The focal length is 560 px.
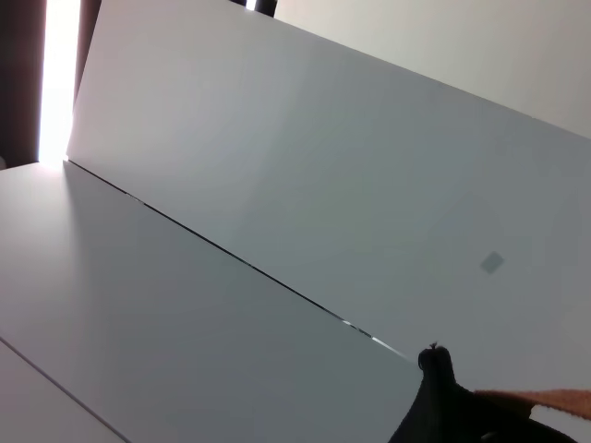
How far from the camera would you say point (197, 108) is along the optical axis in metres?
0.953

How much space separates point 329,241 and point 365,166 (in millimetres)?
134

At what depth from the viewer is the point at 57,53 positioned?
196.8 cm

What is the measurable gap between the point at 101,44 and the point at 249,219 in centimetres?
41.8

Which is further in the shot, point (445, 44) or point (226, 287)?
point (445, 44)

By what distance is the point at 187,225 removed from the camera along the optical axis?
1010mm

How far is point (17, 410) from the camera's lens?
567 millimetres

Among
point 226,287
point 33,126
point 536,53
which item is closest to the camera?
point 226,287

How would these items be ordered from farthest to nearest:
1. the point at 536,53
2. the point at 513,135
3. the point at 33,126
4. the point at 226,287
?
the point at 33,126 → the point at 536,53 → the point at 226,287 → the point at 513,135

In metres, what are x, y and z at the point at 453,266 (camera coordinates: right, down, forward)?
(0.237, 0.061, 0.816)

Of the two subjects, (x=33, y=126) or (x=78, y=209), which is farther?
(x=33, y=126)

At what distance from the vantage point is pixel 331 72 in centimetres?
84.6

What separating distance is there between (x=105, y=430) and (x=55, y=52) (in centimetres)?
170.6

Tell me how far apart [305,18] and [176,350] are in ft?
4.824

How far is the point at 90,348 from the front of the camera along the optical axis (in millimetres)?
680

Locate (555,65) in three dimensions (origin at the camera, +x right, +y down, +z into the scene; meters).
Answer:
(0.705, -0.420, 1.509)

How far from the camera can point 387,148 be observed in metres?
0.830

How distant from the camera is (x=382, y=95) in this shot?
82.0cm

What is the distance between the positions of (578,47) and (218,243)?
1.120 m

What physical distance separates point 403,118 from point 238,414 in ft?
1.517

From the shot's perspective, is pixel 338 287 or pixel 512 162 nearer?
pixel 512 162

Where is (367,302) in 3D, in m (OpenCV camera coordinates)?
(0.123, 0.123, 0.884)

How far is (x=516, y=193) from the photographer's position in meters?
0.762
